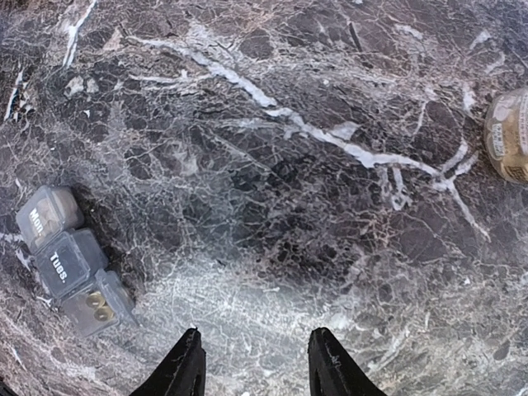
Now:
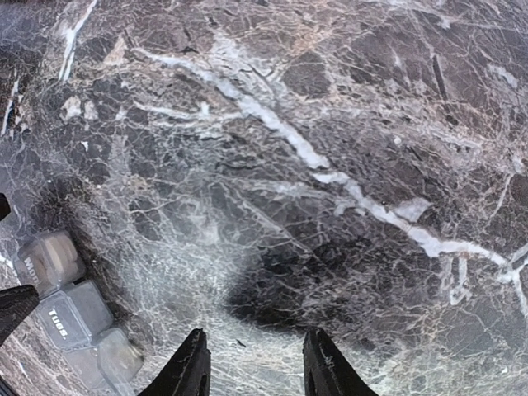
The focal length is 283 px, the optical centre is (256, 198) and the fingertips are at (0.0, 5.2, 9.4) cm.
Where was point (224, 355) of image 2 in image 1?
[207, 279]
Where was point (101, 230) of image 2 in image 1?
[100, 180]
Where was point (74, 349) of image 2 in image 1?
[73, 291]
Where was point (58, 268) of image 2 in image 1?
[63, 214]
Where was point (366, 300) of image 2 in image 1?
[320, 208]
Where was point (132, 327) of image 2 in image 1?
[125, 268]
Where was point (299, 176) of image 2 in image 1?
[255, 113]
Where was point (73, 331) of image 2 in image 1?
[73, 271]
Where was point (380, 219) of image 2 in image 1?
[320, 139]
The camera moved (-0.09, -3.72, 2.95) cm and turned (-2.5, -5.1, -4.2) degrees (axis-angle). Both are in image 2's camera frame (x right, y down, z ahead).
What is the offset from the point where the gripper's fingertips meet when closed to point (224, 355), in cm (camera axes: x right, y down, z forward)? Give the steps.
Same point in image 1: (207, 279)
Lens distortion: too large to triangulate
Estimated depth ≈ 11.4 cm
Right of the camera ≈ -1.4 cm
Down from the camera ≈ 7.1 cm
From the fingertips = (right, down, depth) − fingertips = (-1.4, 7.1, 11.4) − (0.0, 5.2, 9.4) = (-1.4, 1.9, 2.0) cm
Between the fingers? no
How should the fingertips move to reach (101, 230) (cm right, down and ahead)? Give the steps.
Same point in image 1: (100, 180)
Lens distortion: too large to triangulate
Estimated depth ≈ 11.8 cm
Right of the camera ≈ -7.2 cm
Down from the camera ≈ 1.5 cm
From the fingertips = (right, down, depth) − fingertips = (-7.2, 1.5, 11.8) − (0.0, 5.2, 9.4) = (-7.2, -3.7, 2.4) cm
Between the fingers? no
